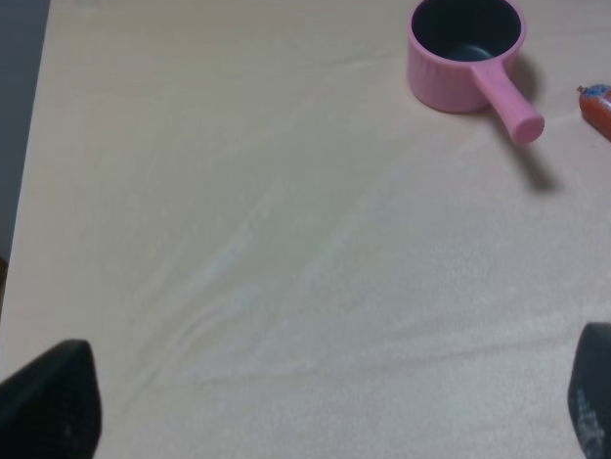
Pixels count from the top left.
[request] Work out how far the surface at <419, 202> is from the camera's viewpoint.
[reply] Looks like 43.3 cm.
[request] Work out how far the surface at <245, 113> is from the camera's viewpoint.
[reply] Looks like 49.4 cm.
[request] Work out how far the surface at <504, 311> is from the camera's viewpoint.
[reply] Looks like 38.3 cm.
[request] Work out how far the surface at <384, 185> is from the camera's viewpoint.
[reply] Looks like 44.4 cm.
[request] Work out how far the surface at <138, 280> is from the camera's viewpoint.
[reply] Looks like 41.7 cm.
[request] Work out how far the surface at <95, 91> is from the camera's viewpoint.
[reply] Looks like 52.0 cm.
